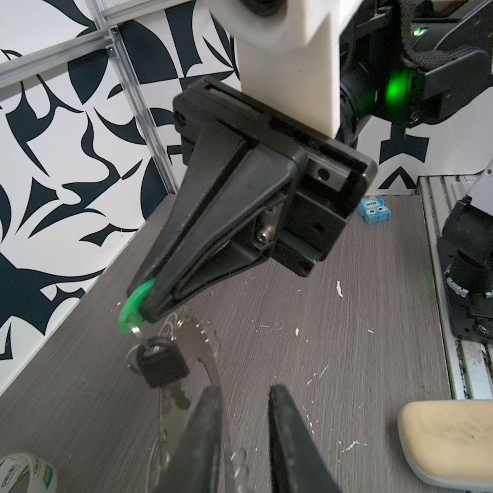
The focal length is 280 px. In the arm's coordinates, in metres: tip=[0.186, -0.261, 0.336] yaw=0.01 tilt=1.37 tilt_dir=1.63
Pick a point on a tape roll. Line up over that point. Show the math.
Tape roll: at (32, 476)
Going straight down, the gripper lands: below the image
Offset right in the image ≈ -0.339 m
Offset up in the image ≈ 0.067 m
Image right, in the arm's axes = (cos(yaw), sin(yaw)) = (cos(0.01), sin(0.01)) = (1.000, 0.010)
Image up, in the arm's axes = (-sin(yaw), cos(yaw)) = (-0.010, 1.000)
Move = offset right · image right + offset up · image up = -0.339 · (1.000, 0.010) + 0.067 · (-0.010, 1.000) = (-0.340, 0.064) m
Goal = tip + move = (0.186, -0.261) + (-0.340, 0.064) = (-0.154, -0.197) m
Distance to move = √((-0.340)² + 0.064²) = 0.346 m
Lined up before the move (within 0.02 m)? 0.346 ≥ 0.02, so no
